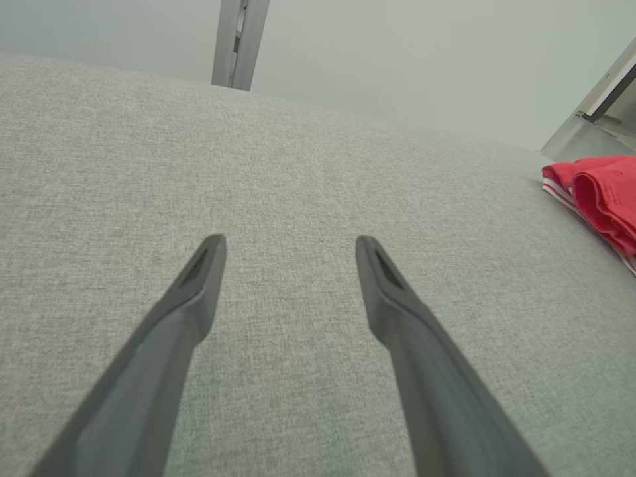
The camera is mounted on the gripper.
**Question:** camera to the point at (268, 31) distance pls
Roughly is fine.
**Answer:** 558 millimetres

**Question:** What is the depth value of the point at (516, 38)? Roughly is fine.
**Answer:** 745 millimetres

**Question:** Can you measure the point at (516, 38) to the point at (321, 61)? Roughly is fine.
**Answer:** 467 millimetres

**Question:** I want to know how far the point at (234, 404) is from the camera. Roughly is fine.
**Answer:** 121 millimetres

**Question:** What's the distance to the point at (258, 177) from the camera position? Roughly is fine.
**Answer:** 216 millimetres

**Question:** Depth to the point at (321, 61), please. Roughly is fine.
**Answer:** 630 millimetres

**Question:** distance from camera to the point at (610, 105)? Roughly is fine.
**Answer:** 3382 millimetres

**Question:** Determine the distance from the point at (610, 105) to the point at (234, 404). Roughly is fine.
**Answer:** 4631 millimetres

